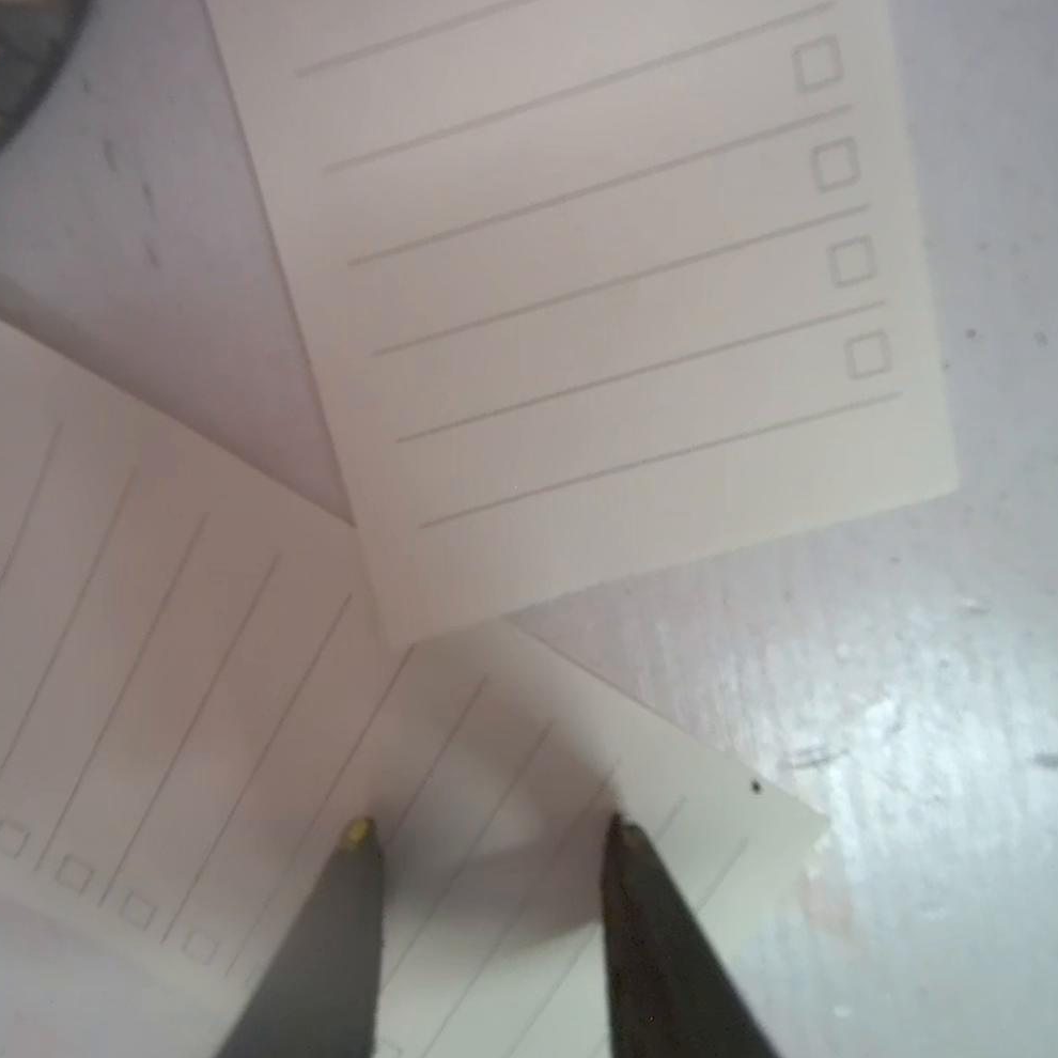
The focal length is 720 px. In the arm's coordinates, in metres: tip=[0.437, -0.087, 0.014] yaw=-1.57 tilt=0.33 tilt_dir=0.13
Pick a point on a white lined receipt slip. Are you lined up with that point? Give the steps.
White lined receipt slip: at (559, 34)
Going straight down, the gripper lands at: (489, 861)
Gap right in the image ~ 0.008 m
Gap up in the image ~ 0.095 m
Image right, in the arm's axes = (cos(yaw), sin(yaw)) = (cos(-1.57), sin(-1.57)) = (0.001, -1.000)
Image up, in the arm's axes = (-sin(yaw), cos(yaw)) = (1.000, 0.001)
Move = gap right * image right + gap up * image up = 0.008 * (0.001, -1.000) + 0.095 * (1.000, 0.001) = (0.095, -0.008) m
Target = tip + move = (0.437, -0.087) + (0.095, -0.008) = (0.532, -0.095) m
Length of the move = sqrt(0.095**2 + (-0.008)**2) = 0.095 m
Lined up (within 0.02 m)? 0.095 >= 0.02, so no
